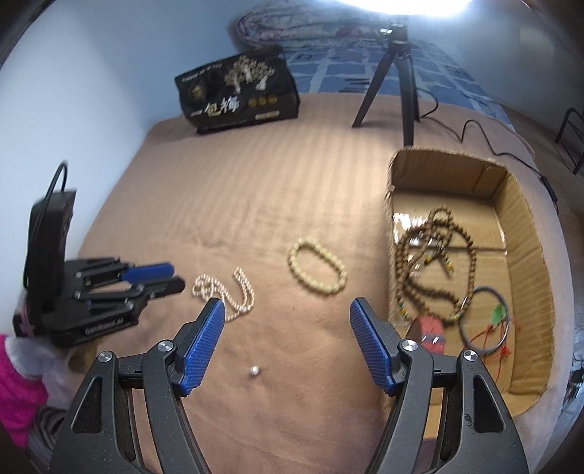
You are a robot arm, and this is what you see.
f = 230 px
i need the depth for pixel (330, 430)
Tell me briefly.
Relative to the camera, pixel (330, 430) sits at a depth of 14.8 cm.
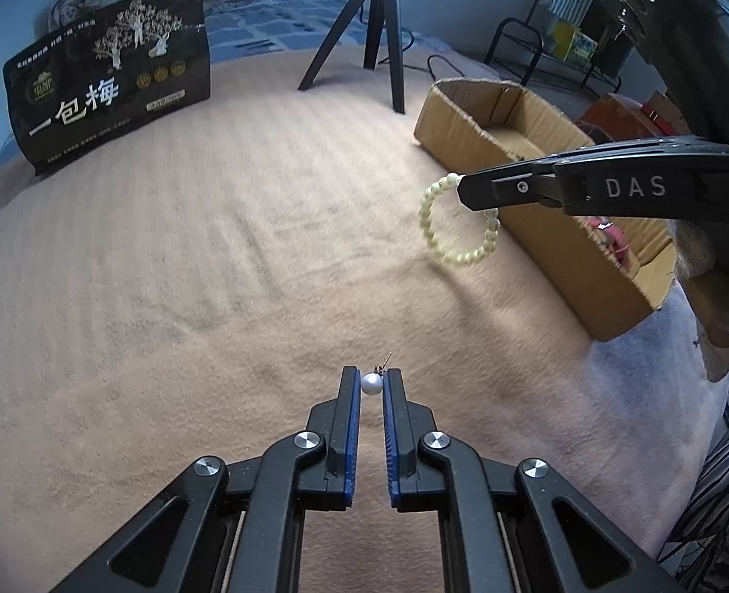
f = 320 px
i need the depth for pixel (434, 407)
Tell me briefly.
Relative to the camera, pixel (434, 407) sits at a depth of 16.5 cm.
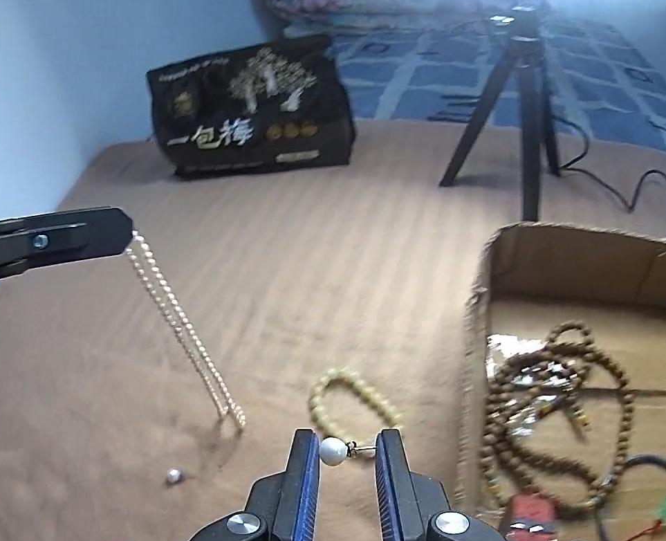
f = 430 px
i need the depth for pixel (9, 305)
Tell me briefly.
Relative to the camera, pixel (9, 305) sits at a depth of 43.2 cm.
